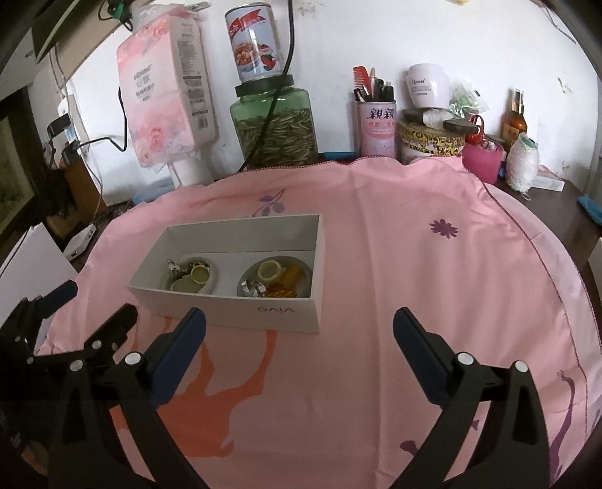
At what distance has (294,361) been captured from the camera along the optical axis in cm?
15.7

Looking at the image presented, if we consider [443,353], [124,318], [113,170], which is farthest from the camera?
[113,170]

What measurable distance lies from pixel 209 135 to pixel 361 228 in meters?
0.29

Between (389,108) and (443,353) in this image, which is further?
(389,108)

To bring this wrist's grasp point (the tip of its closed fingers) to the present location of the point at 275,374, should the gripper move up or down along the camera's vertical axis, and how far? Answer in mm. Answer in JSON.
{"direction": "down", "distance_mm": 59}

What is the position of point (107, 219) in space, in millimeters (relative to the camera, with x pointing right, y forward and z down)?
(-528, 472, -74)

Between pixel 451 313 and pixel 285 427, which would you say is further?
pixel 451 313

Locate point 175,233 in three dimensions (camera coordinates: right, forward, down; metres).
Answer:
(-0.148, 0.249, -0.015)

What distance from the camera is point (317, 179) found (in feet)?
1.05

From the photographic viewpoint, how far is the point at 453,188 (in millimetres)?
260

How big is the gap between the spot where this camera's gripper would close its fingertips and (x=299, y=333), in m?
0.06

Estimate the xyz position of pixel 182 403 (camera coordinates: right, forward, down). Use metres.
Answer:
(-0.094, 0.136, 0.127)

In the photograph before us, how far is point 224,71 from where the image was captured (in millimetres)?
295

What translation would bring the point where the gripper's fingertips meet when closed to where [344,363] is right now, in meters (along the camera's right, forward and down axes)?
(0.032, 0.020, 0.048)

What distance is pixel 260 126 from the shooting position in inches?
11.14

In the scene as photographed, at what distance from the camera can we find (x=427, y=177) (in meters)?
0.28

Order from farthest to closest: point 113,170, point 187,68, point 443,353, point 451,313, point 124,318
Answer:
1. point 113,170
2. point 187,68
3. point 451,313
4. point 124,318
5. point 443,353

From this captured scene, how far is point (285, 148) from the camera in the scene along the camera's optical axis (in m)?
0.30

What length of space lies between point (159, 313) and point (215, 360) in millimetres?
89

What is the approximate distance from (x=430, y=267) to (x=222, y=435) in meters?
0.23

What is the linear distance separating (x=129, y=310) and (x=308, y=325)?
133mm

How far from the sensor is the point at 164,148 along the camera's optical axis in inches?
11.46

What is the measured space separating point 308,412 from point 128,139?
60.2cm

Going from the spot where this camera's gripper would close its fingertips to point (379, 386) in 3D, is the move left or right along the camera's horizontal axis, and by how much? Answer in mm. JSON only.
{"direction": "right", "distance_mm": 54}

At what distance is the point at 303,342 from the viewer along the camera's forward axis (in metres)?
0.17

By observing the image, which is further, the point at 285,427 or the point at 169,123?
the point at 169,123

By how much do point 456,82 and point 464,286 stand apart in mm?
333
